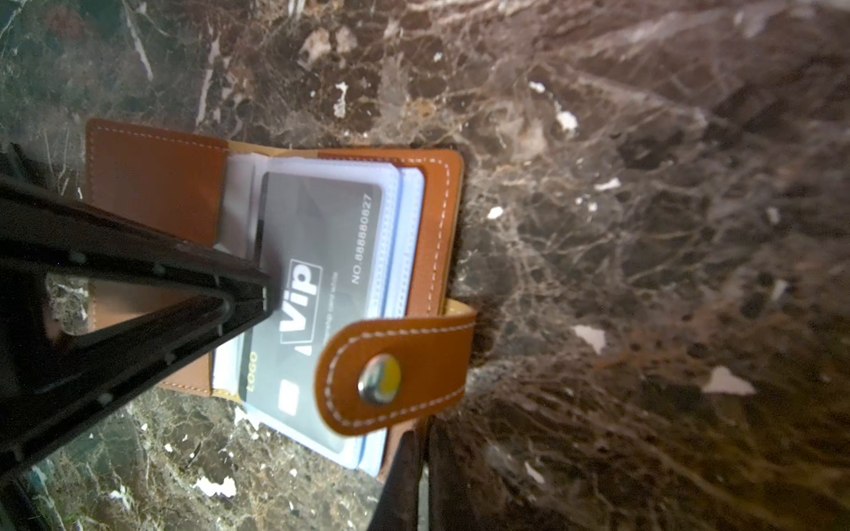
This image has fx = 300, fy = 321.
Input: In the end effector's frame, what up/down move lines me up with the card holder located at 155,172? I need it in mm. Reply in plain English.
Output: In the gripper's frame, the vertical correction needed to align with the card holder located at 155,172 is 68 millimetres up.
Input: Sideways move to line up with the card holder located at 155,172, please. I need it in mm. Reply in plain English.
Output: The side-to-side move that centers the gripper on the card holder located at 155,172 is 106 millimetres left.
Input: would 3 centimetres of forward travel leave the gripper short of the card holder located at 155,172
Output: Yep
